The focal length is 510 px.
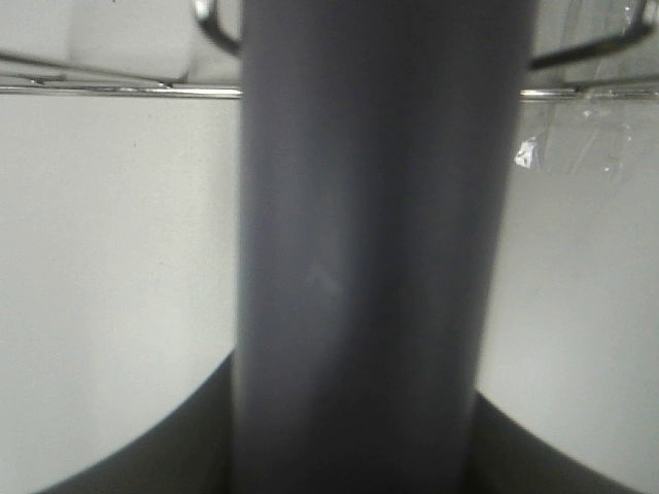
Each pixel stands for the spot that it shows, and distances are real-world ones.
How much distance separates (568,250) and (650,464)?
3.51 inches

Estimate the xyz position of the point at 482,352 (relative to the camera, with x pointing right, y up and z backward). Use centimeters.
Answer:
(5.2, -4.2, -17.5)

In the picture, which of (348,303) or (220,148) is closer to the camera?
(348,303)

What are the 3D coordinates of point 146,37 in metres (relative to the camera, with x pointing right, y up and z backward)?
(-0.054, 0.056, -0.152)

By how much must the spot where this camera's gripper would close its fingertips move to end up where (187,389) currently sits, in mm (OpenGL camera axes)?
(-51, -27, -67)

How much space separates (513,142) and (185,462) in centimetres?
12.5

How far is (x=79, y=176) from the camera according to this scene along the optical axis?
166mm

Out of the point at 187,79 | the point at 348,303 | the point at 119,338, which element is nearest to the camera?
the point at 348,303

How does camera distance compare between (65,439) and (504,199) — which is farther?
(65,439)

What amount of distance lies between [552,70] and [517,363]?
9.5 cm

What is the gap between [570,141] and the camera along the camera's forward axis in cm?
15.3

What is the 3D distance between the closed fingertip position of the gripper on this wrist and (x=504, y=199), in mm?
76

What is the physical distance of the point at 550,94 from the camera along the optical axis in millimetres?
149

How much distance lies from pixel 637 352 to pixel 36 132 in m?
0.206

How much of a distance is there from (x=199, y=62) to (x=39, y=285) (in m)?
0.095

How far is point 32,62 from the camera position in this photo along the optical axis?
0.155 meters

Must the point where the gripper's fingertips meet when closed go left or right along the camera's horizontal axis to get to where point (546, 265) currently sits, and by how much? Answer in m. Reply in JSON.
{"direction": "right", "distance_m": 0.069}

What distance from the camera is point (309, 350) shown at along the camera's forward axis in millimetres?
75

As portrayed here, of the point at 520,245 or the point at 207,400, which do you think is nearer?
the point at 207,400

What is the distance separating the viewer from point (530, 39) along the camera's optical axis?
0.142 meters

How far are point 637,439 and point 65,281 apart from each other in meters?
0.206

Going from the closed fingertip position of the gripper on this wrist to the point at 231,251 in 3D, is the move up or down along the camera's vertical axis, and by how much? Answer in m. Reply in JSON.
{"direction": "up", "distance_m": 0.024}

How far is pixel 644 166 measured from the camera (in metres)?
0.154

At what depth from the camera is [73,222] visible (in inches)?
6.73

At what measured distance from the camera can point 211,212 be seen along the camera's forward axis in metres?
0.167

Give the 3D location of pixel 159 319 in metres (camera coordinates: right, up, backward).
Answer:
(-0.059, -0.031, -0.179)

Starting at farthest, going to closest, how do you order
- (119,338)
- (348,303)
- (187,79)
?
1. (119,338)
2. (187,79)
3. (348,303)
